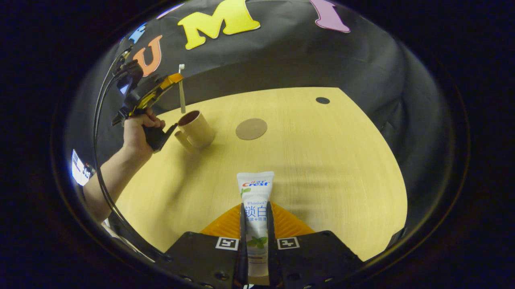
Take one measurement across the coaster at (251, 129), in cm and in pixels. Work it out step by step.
Physical size ≈ 9.4 cm
Opposite edges: (236, 134), (267, 124)
Size in the image = √((267 − 236)² + (134 − 124)²) = 33 px
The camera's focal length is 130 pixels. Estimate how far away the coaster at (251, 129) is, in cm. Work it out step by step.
Depth = focal length × physical size / size in the image = 130 × 9.4 / 33 = 37.0 cm
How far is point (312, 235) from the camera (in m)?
0.062
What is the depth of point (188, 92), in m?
0.533
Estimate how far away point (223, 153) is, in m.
0.322
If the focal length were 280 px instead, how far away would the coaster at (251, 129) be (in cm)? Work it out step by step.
Depth = focal length × physical size / size in the image = 280 × 9.4 / 33 = 79.8 cm
